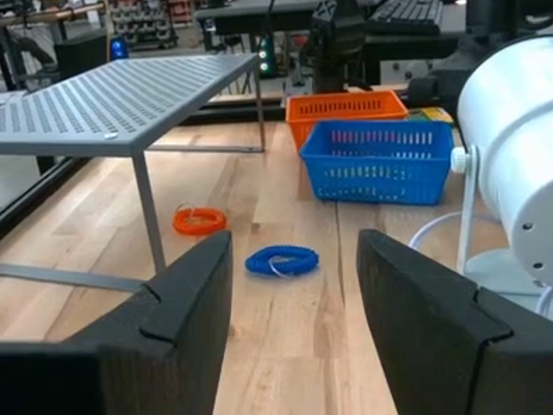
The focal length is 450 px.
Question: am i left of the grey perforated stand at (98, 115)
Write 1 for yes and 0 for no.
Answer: 0

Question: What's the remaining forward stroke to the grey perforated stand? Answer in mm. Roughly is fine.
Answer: 289mm or so.

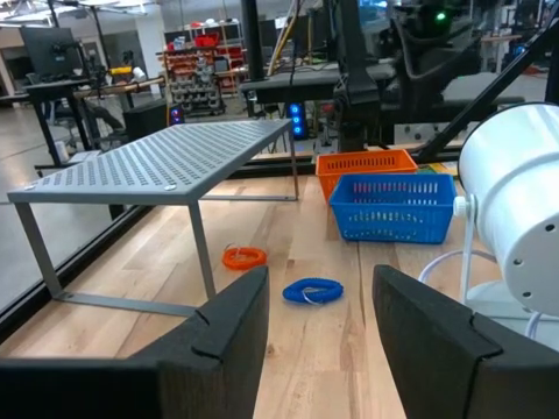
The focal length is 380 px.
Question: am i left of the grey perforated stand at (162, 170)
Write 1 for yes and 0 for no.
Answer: 0

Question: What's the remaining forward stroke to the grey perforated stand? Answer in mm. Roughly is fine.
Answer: 291mm or so.

